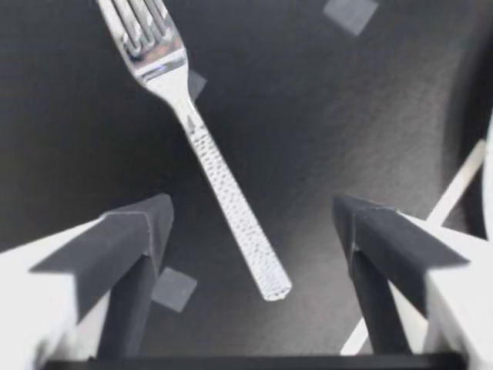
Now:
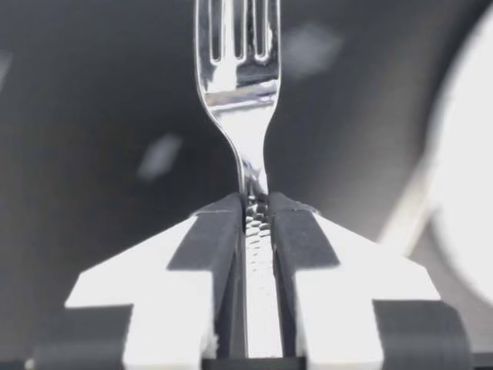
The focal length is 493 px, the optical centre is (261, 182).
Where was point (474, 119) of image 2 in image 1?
out of view
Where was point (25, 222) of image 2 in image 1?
[39, 124]
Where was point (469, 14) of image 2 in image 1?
out of view
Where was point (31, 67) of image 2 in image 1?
out of view
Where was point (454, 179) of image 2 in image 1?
out of view
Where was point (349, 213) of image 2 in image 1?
[407, 189]
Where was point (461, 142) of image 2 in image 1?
out of view
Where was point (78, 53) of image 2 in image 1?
out of view
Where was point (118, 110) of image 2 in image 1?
[181, 10]
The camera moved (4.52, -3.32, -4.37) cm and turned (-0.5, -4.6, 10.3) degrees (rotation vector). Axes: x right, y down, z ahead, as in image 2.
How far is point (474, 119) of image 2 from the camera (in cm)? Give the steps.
Same point in image 1: out of view, so can't triangulate
Depth ~ 30.0 cm
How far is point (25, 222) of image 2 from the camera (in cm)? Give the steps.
Same point in image 1: (39, 124)
Lens distortion: small
Corrected for the turn = (39, 124) rotated by (0.5, 4.6, -10.3) degrees = (78, 157)
Shift in y = 157 - 222 = -65 px
Pixels from centre = 157 - 182 = -25 px
Depth = (focal length * move down - pixels from centre * move ahead) / shift = (493 * (-3.32) - (-25) * (-4.37)) / (-65) = (-1636.76 - 109.25) / (-65) = -1746.01 / (-65) = 26.9 cm
